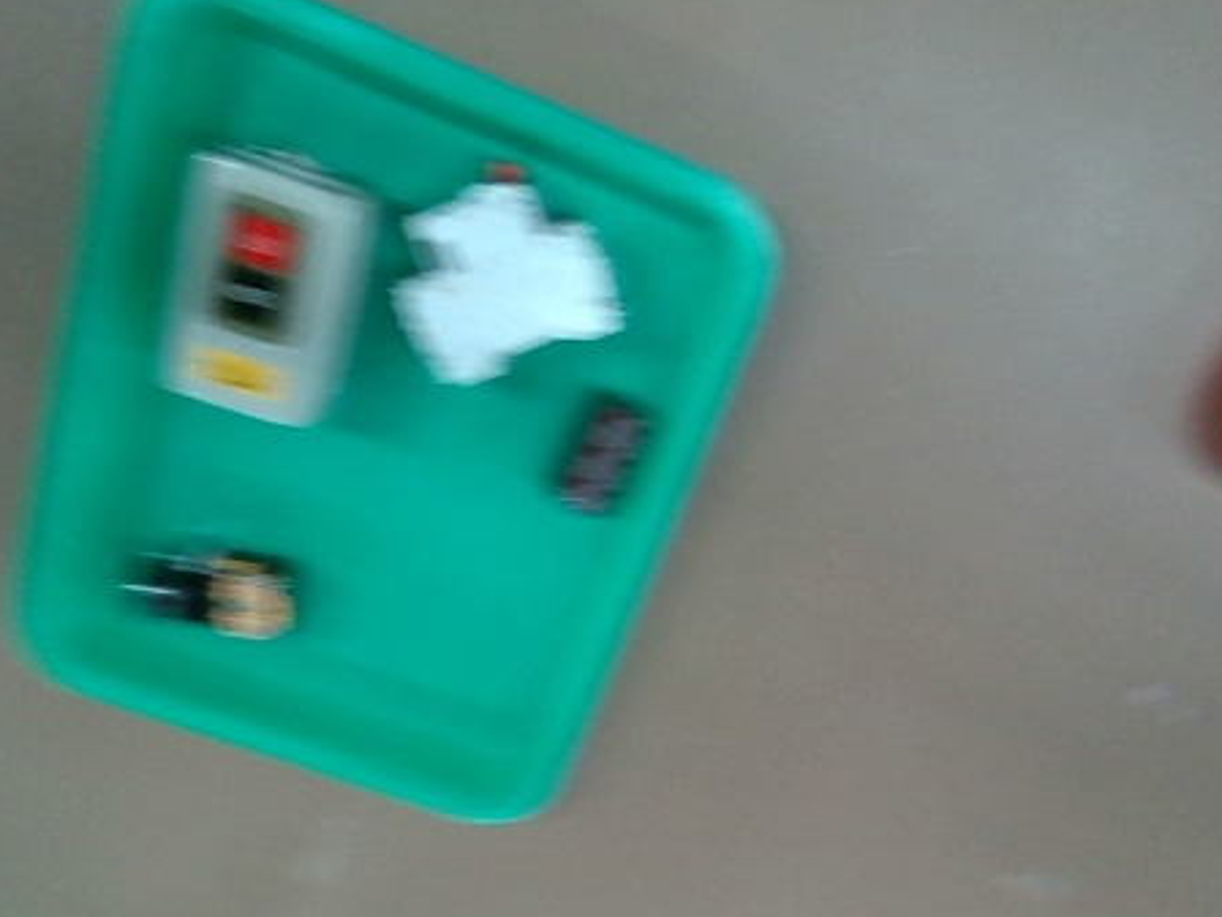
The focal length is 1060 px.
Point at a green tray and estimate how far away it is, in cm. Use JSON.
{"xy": [401, 665], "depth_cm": 53.2}
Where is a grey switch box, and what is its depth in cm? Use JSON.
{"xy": [268, 287], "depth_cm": 40.8}
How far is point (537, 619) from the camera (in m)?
0.521
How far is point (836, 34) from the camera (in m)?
0.418
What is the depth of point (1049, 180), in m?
0.440
